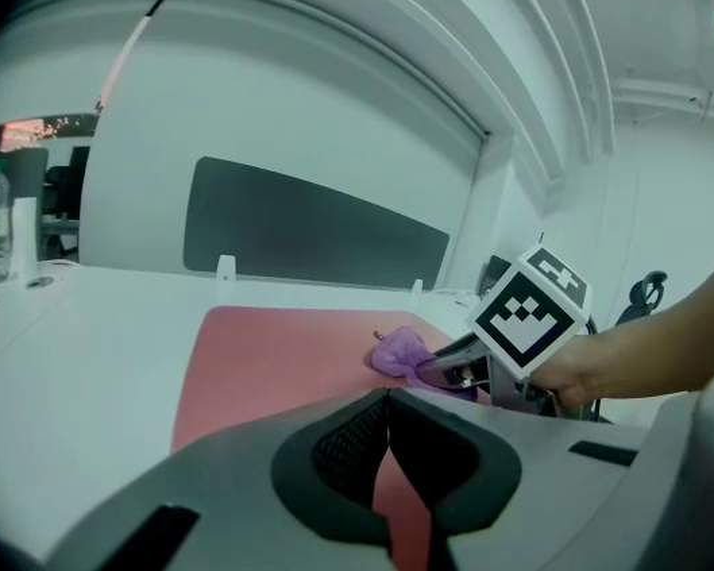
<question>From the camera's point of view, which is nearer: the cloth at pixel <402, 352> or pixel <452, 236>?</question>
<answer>the cloth at pixel <402, 352></answer>
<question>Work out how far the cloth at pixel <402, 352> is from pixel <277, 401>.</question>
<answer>around 15.9 cm</answer>
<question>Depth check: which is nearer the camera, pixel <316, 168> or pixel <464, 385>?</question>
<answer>pixel <464, 385></answer>
